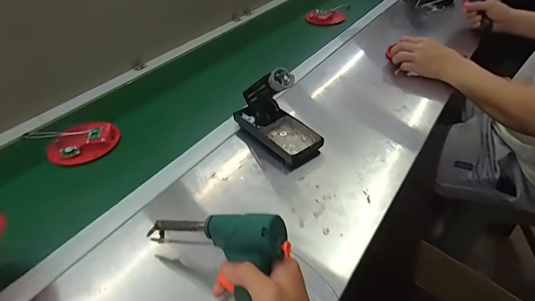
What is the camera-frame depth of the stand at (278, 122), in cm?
58.8
